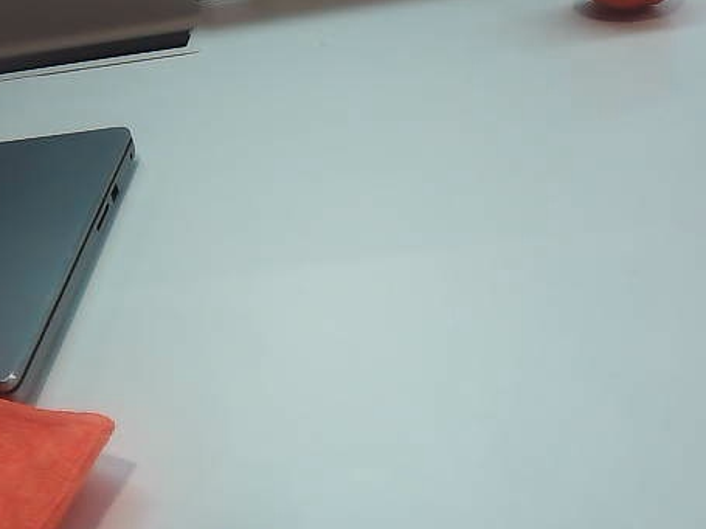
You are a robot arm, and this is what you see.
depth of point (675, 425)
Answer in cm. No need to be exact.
about 24cm
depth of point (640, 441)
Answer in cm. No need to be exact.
about 24cm
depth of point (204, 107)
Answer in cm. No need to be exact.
about 52cm
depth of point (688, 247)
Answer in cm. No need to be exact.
about 32cm
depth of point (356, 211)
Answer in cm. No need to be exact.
about 38cm
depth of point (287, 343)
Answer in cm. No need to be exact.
about 30cm
